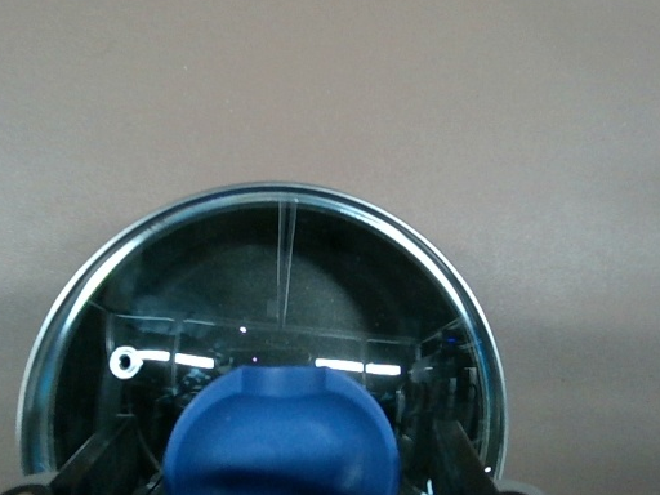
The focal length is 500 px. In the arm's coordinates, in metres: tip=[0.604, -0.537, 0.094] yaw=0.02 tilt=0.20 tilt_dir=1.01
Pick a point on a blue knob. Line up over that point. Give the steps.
Blue knob: at (282, 455)
Going straight down, the gripper lands at: (285, 448)
Error right in the image ≈ -0.002 m
Error up in the image ≈ 0.009 m
Image right, in the arm's axes = (cos(yaw), sin(yaw)) = (cos(0.02), sin(0.02)) = (1.000, 0.020)
Image up, in the arm's axes = (-sin(yaw), cos(yaw)) = (-0.020, 1.000)
Move = error right × image right + error up × image up = -0.002 × (1.000, 0.020) + 0.009 × (-0.020, 1.000) = (-0.002, 0.009) m
Target = tip + move = (0.604, -0.537) + (-0.002, 0.009) = (0.602, -0.528) m
Length of the move = √((-0.002)² + 0.009²) = 0.009 m
Lined up to begin with (within 0.02 m)? 0.009 < 0.02, so yes
